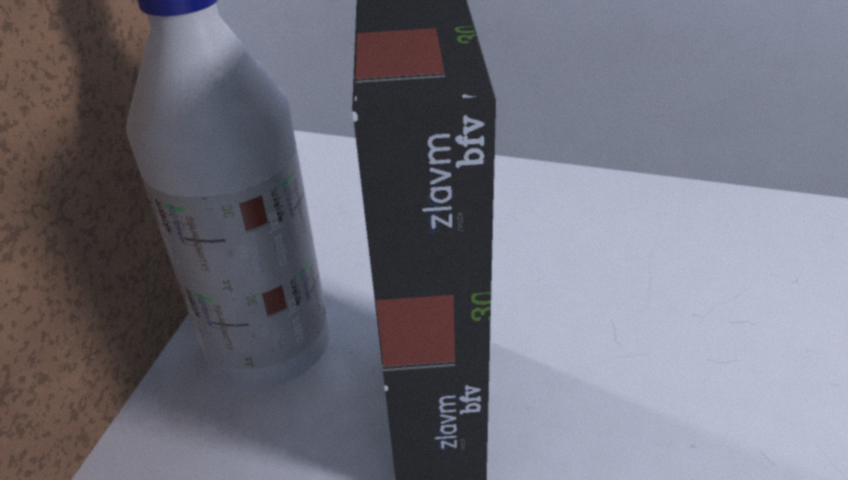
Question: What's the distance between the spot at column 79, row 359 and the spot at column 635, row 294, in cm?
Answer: 29.0

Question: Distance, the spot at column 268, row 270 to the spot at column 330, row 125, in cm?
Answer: 52.4

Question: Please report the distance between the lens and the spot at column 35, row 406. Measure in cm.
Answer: 29.8

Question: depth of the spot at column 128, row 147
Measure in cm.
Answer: 33.7

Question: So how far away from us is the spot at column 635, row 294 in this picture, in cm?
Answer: 40.6

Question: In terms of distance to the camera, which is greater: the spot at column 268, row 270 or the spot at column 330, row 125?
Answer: spot at column 330, row 125

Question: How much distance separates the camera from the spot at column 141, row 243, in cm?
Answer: 35.6

